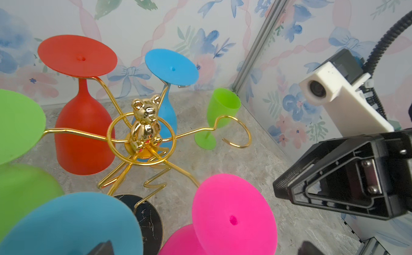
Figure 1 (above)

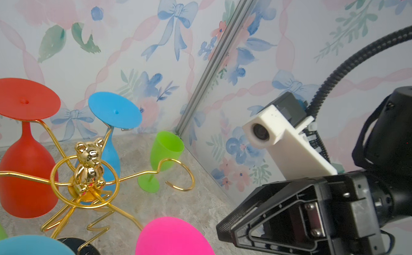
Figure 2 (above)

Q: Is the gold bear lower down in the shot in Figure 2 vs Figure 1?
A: yes
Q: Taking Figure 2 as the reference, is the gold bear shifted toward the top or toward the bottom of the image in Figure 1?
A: toward the top
